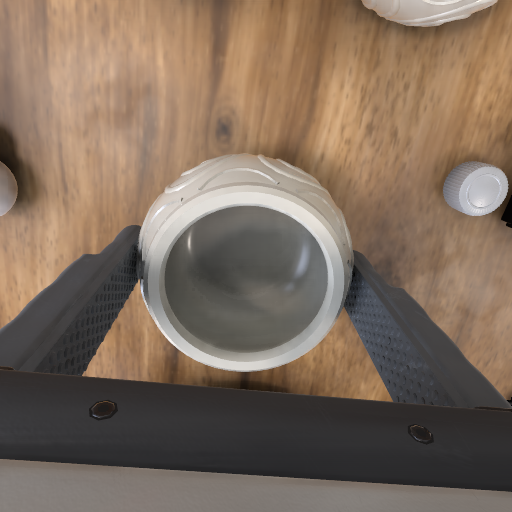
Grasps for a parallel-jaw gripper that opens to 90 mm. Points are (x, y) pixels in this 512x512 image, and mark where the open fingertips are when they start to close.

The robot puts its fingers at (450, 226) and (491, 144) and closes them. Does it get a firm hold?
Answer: Yes

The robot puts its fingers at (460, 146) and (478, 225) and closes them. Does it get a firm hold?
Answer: Yes

